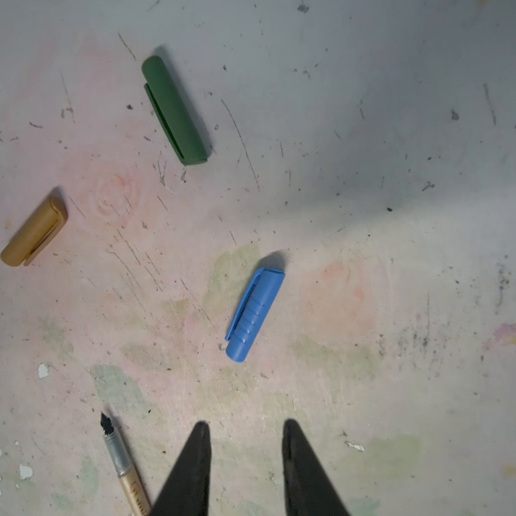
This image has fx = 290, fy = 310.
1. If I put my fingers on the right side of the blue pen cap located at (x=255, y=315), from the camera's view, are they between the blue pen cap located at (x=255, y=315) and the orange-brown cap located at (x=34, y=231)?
no
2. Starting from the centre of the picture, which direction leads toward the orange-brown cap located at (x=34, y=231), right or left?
left
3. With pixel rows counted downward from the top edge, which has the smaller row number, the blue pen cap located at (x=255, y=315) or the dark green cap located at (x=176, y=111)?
the dark green cap
